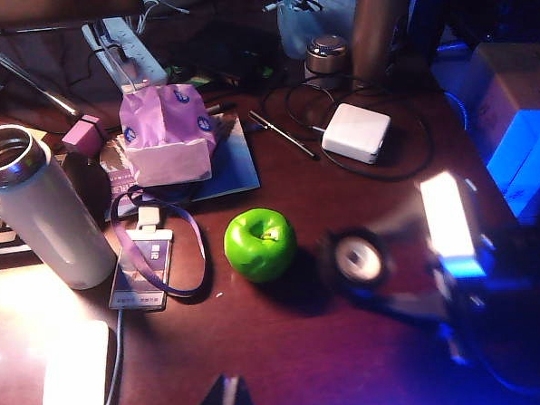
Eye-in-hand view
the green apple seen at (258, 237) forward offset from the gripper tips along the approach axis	313 mm
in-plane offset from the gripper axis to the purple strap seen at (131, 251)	161 mm to the left / 197 mm down
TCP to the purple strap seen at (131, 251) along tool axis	351 mm
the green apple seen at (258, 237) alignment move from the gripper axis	6 mm to the left / 154 mm down
